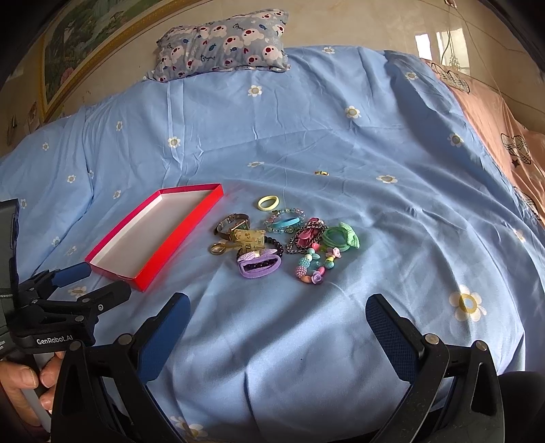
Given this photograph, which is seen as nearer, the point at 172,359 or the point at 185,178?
the point at 172,359

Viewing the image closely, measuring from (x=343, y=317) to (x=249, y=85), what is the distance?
2.354ft

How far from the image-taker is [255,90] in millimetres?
576

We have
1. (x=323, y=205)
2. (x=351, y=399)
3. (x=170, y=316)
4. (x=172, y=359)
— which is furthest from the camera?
(x=323, y=205)

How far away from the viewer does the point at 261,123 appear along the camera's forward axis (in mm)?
592

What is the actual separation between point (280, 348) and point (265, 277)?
9.0cm

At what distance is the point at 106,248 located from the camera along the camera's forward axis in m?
0.345

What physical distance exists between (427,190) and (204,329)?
423mm

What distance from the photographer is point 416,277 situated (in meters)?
0.187

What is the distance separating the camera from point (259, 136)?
0.594m

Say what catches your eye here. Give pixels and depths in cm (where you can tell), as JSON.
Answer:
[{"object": "shallow red box", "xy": [181, 238], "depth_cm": 32.5}, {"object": "green scrunchie", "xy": [340, 237], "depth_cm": 26.2}, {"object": "bead bracelet", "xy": [312, 266]}, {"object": "purple clip", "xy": [260, 268], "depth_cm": 23.7}, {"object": "watch", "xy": [234, 223]}, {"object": "patterned pillow", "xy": [221, 43]}]

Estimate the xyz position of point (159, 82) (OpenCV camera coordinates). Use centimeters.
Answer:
(-46.0, -59.2, 56.5)

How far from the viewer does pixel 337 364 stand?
0.143 meters

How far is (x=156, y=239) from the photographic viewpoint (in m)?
0.354

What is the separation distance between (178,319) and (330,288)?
0.146 metres

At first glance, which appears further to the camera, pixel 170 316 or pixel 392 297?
pixel 392 297

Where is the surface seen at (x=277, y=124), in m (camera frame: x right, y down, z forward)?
(0.002, -0.336, 0.581)

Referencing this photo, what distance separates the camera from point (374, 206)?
307mm
